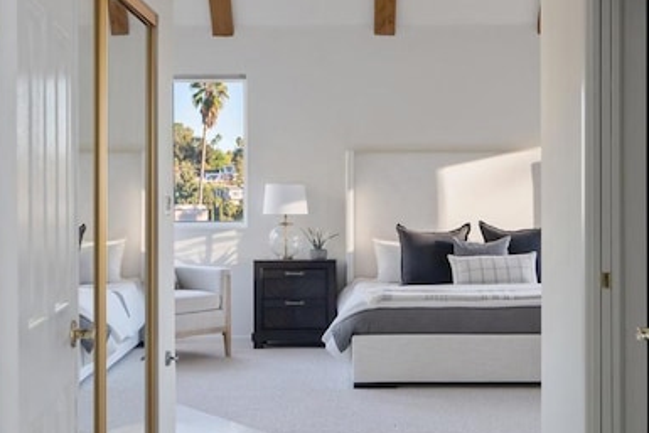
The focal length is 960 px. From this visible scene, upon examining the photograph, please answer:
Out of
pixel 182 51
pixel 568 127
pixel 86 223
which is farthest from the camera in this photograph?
pixel 182 51

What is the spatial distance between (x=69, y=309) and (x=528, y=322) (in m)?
4.30

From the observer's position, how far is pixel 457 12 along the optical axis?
7.87 metres

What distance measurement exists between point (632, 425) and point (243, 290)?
15.9 feet

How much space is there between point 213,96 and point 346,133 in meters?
1.16

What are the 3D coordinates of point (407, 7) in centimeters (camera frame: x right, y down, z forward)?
(68, -173, 785)

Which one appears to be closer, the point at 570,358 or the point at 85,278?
the point at 85,278

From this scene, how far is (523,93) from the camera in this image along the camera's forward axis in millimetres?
7926

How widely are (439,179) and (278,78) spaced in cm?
158

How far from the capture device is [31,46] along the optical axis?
185 centimetres

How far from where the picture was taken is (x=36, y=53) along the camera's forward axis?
1889 millimetres

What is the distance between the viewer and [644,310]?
3.49 meters

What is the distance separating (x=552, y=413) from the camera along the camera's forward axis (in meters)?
4.13

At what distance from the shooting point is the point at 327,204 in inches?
317

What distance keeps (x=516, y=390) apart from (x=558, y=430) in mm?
1994

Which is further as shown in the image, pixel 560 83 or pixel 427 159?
pixel 427 159

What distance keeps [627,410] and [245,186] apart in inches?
196

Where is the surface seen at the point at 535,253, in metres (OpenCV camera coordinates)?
(1.57, 0.27, 7.11)

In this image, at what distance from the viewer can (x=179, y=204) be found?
8.12 metres

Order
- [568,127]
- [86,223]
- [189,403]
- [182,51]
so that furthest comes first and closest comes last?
[182,51], [189,403], [568,127], [86,223]

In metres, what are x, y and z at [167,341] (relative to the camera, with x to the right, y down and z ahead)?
(-0.71, 0.57, 4.39)

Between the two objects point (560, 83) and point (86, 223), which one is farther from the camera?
point (560, 83)

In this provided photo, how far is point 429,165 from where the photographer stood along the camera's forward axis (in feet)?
26.1
